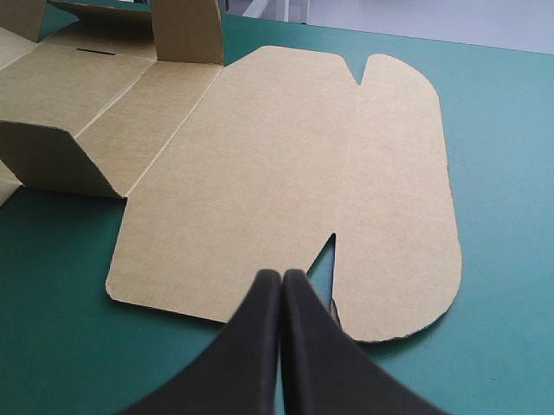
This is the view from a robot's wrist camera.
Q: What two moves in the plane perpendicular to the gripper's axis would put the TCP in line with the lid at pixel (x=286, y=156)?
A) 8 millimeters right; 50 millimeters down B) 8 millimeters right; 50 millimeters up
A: A
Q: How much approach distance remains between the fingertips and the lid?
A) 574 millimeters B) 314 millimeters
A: B
